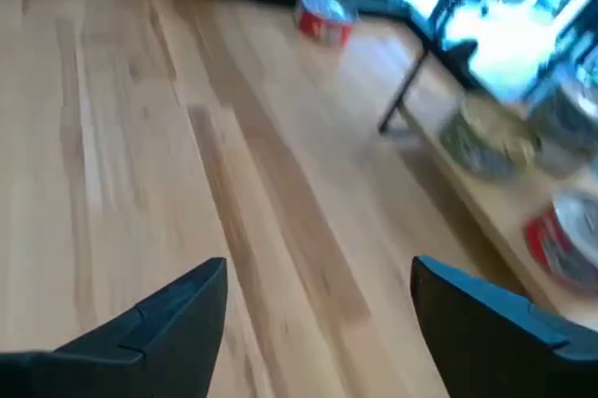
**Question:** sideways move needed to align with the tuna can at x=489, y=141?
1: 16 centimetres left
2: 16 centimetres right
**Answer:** 2

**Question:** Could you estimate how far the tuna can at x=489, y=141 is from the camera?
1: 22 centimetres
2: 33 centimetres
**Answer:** 2

